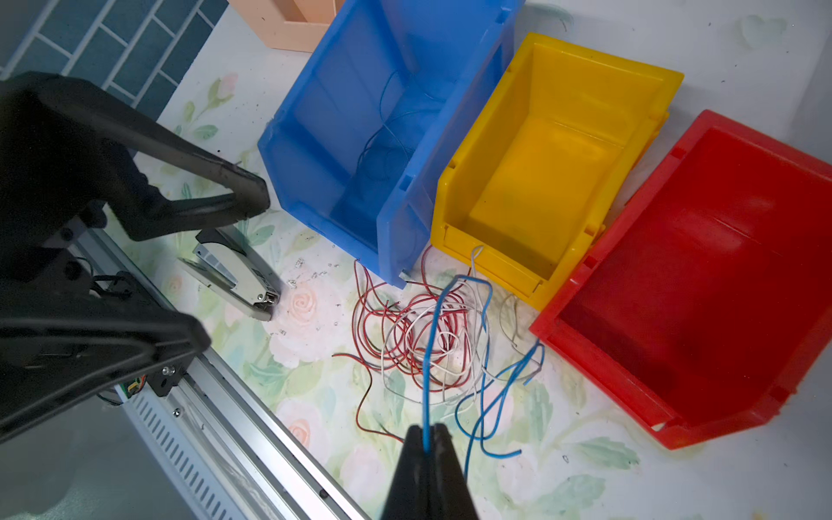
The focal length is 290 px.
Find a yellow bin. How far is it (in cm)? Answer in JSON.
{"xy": [573, 116], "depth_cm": 27.9}
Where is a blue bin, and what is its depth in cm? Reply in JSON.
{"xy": [365, 132], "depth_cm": 34.1}
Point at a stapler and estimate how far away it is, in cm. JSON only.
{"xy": [223, 268], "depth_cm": 35.6}
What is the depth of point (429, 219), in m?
0.267
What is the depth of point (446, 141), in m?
0.227
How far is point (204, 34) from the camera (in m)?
0.537
